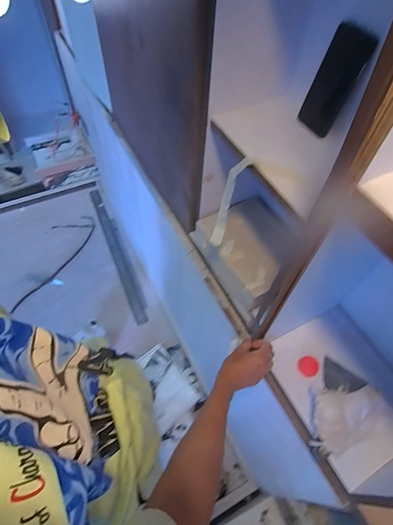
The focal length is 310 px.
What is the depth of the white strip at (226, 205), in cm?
61.0
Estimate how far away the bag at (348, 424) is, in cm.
61.6
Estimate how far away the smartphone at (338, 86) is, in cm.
56.3
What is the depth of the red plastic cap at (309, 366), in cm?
69.4
